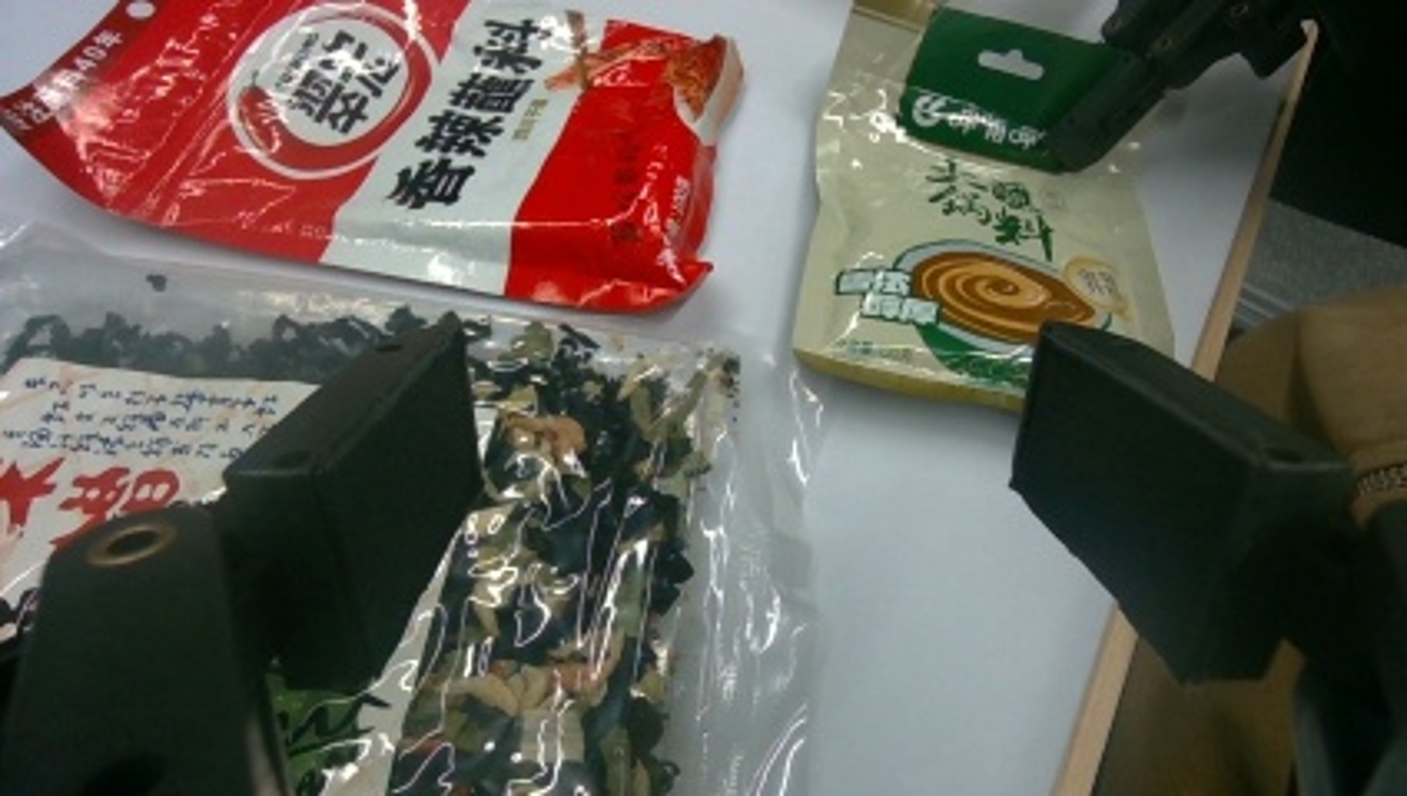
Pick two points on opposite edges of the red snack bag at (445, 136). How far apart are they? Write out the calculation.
Actual span ≈ 21.1 cm
Edge pixels: (50, 69), (711, 181)
Apparent span = √((711 - 50)² + (181 - 69)²) = 670 px
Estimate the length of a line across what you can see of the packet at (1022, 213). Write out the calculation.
Actual span ≈ 12.9 cm
Edge pixels: (819, 190), (1146, 228)
Apparent span = √((1146 - 819)² + (228 - 190)²) = 329 px
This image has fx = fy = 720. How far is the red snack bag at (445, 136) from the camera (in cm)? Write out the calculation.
Distance from the camera = focal length · actual span / apparent span = 720 · 21.1 / 670 = 22.7 cm
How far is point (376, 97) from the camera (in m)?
0.263
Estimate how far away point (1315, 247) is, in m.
1.254
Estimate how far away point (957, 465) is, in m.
0.212
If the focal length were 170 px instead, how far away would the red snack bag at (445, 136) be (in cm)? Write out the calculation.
Distance from the camera = focal length · actual span / apparent span = 170 · 21.1 / 670 = 5.4 cm
